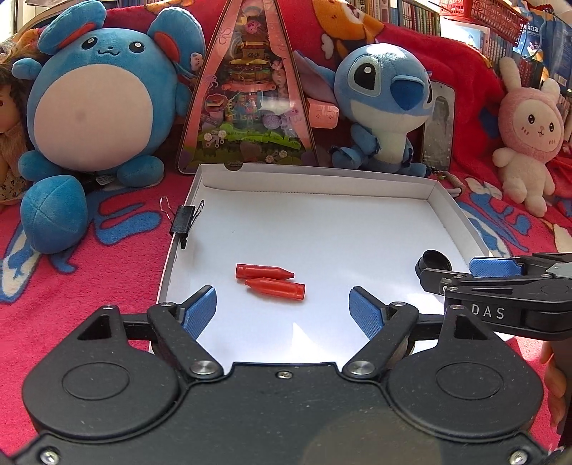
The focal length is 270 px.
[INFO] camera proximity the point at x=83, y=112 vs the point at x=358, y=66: The point at x=83, y=112.
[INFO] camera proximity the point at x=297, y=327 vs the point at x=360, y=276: The point at x=297, y=327.
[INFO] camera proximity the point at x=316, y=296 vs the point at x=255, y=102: The point at x=316, y=296.
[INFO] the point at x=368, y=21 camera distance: 311 millimetres.
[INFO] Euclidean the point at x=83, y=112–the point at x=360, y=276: 315 millimetres.
